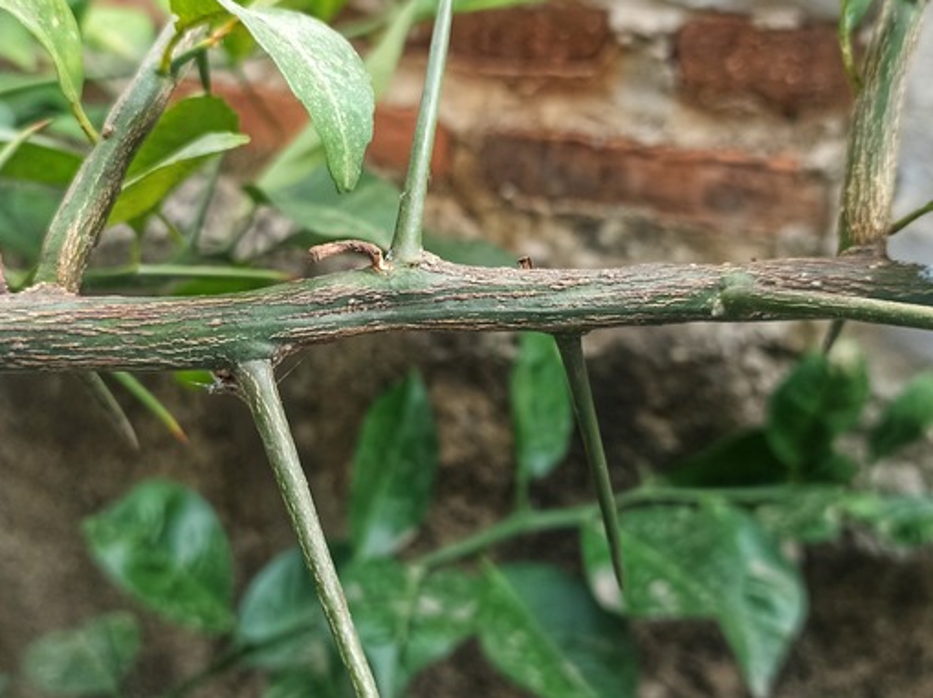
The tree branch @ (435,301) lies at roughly 21 cm from the camera.
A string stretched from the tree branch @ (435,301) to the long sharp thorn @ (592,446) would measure 3 cm.
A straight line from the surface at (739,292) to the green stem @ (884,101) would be 4 cm long.
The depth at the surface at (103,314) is 20 cm.
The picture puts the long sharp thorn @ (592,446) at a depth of 22 cm.
